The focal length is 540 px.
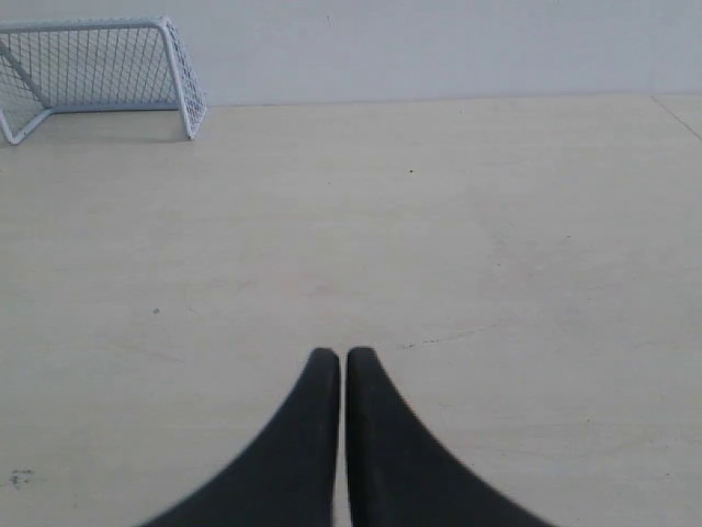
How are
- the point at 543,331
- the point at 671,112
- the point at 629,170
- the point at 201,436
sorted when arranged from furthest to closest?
1. the point at 671,112
2. the point at 629,170
3. the point at 543,331
4. the point at 201,436

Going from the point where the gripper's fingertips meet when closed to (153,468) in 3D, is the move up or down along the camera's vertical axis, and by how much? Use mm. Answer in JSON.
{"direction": "down", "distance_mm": 90}

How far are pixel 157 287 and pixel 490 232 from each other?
0.875 ft

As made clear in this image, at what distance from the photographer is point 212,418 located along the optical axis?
0.314 m

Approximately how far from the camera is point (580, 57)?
62.8 centimetres

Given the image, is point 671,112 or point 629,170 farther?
point 671,112

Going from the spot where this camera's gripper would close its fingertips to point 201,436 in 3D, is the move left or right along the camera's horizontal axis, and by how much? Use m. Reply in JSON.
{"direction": "left", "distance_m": 0.082}

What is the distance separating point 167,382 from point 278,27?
42.5 centimetres

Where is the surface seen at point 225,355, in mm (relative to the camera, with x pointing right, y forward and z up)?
(-80, 352, -74)

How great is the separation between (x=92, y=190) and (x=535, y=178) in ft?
1.376

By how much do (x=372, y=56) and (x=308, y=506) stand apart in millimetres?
617

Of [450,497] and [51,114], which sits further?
[51,114]

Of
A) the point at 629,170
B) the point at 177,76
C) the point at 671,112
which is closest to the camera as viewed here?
the point at 629,170

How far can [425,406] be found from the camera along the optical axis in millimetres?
316

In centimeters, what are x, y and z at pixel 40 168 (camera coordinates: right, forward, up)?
(-31.4, 55.5, 7.3)

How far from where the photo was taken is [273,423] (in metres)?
0.084

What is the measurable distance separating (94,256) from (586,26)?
55.6 centimetres

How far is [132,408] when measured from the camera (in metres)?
0.321

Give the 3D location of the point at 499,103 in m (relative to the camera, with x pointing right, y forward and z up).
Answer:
(0.180, 0.651, 0.164)

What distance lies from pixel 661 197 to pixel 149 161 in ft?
1.605

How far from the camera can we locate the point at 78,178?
0.537 meters

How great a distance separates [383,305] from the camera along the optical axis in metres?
0.383

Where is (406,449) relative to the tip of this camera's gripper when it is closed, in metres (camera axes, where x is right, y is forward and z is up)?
(0.009, -0.044, 0.002)

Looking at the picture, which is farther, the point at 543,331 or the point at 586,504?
the point at 543,331

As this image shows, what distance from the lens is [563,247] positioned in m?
0.429

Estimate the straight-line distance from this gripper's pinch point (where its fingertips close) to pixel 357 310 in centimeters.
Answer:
26.1

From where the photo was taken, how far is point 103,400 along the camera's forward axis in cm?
32.7
